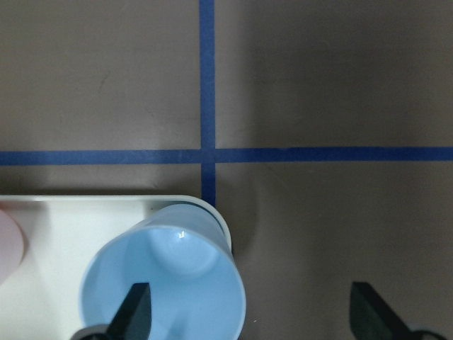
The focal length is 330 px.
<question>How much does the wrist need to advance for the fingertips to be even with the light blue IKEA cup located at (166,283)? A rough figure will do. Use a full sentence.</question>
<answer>Only counting the approach direction, the light blue IKEA cup located at (166,283) is forward of the fingertip plane by 0.06 m.</answer>
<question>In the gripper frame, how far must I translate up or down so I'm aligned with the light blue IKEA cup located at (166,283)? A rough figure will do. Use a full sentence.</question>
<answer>The TCP, moving up or down in the gripper's frame to center on the light blue IKEA cup located at (166,283), needs to go 0.03 m down.</answer>
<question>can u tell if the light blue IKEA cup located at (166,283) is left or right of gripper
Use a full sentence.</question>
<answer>The light blue IKEA cup located at (166,283) is positioned to the gripper's left.</answer>
